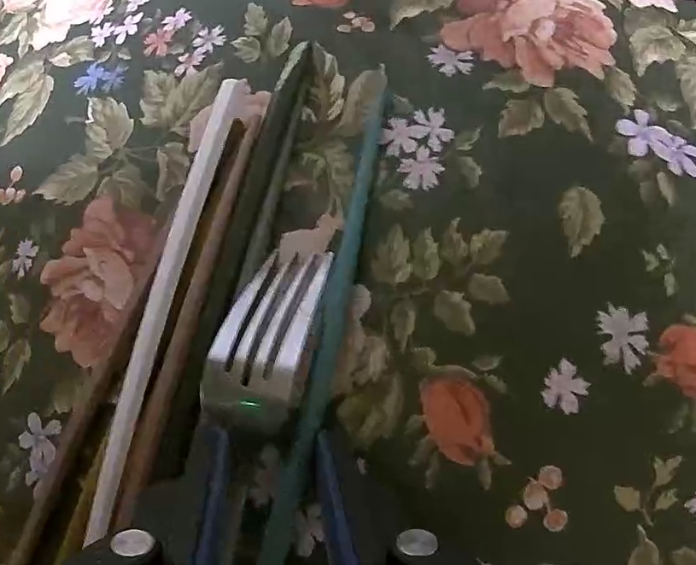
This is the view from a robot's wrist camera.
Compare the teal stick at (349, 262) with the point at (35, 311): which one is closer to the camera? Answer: teal stick at (349, 262)
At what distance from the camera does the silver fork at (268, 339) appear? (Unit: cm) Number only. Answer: 12.2
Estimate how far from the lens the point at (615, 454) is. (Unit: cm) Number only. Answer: 10.8
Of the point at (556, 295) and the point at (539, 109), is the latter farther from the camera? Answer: Yes
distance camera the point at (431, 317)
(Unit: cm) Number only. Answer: 12.7
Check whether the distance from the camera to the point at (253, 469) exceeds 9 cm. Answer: Yes
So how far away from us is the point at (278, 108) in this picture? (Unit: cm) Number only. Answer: 16.0
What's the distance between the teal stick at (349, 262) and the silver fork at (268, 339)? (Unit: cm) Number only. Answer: 3.0
